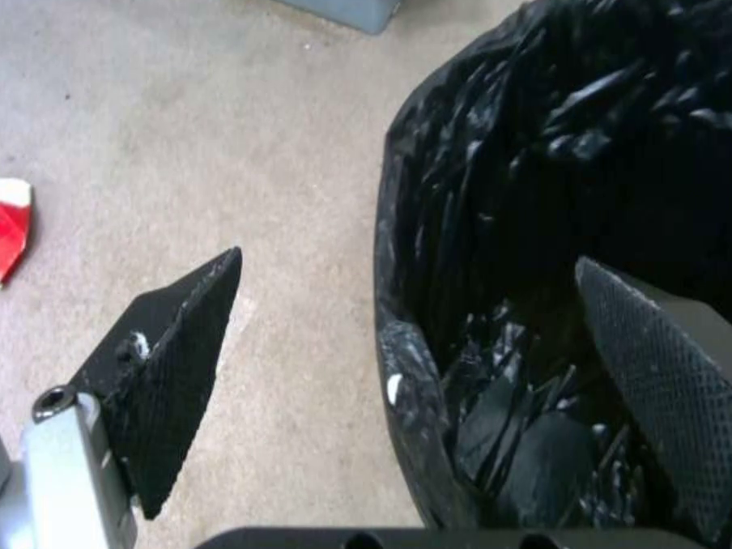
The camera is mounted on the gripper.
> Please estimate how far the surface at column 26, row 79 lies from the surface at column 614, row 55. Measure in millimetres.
Just about 810 millimetres.
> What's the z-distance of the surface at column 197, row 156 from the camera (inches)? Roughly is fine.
21 inches from the camera.
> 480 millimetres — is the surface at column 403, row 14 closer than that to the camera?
no
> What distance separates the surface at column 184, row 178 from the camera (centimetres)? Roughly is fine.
Its depth is about 53 centimetres.
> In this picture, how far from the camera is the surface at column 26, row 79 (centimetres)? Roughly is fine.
Depth: 63 centimetres.
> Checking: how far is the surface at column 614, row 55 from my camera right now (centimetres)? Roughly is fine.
Estimated at 22 centimetres.
